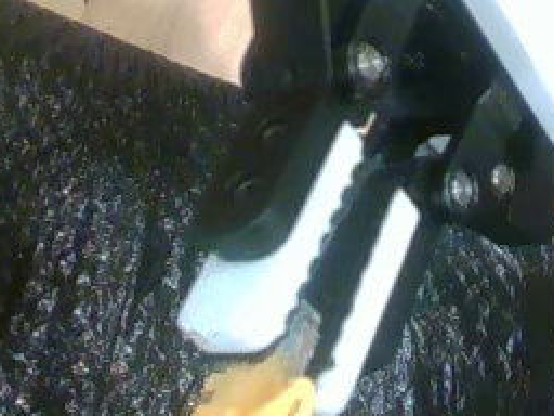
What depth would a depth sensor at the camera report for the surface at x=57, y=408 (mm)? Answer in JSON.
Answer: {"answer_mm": 508}
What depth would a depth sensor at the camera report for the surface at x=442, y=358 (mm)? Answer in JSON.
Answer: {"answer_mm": 574}
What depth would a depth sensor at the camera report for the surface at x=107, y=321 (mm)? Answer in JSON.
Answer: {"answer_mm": 518}
